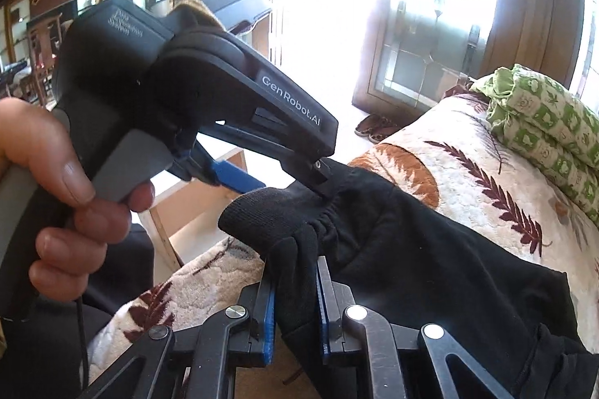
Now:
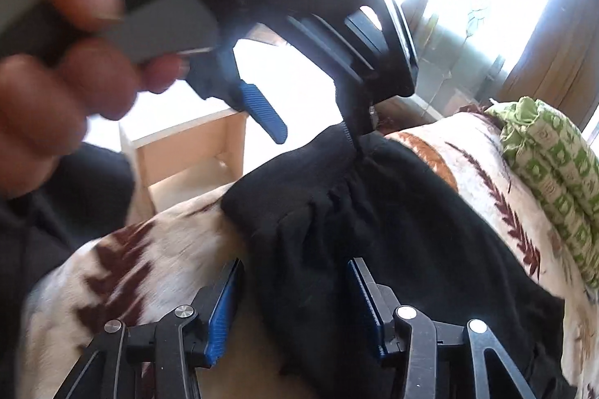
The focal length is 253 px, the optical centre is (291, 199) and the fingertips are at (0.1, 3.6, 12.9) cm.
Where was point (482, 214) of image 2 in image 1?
[466, 209]
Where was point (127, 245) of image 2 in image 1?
[152, 304]
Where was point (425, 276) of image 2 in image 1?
[401, 284]
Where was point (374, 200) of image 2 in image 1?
[349, 226]
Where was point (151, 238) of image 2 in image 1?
[169, 296]
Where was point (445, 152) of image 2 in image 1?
[424, 153]
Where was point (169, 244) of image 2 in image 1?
[183, 299]
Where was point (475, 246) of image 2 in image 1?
[446, 250]
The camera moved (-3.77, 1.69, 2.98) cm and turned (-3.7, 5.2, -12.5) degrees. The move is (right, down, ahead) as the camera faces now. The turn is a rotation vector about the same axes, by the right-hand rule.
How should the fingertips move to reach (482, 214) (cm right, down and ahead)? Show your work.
Match in image 1: (466, 209)
Lens distortion: too large to triangulate
Estimated depth ≈ 20.5 cm
Right of the camera ≈ 19.6 cm
Down from the camera ≈ 1.5 cm
Offset = (right, down, depth) - fingertips = (19.6, 1.5, 20.5) - (0.1, 3.6, 12.9) = (19.5, -2.1, 7.6) cm
Is that point where the fingertips would close? no
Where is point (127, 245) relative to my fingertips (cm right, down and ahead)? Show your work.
Match in image 1: (152, 304)
Lens distortion: too large to triangulate
Estimated depth ≈ 11.9 cm
Right of the camera ≈ -9.2 cm
Down from the camera ≈ 2.6 cm
Offset = (right, down, depth) - fingertips = (-9.2, 2.6, 11.9) - (0.1, 3.6, 12.9) = (-9.3, -1.0, -1.0) cm
Is that point where the fingertips would close? no
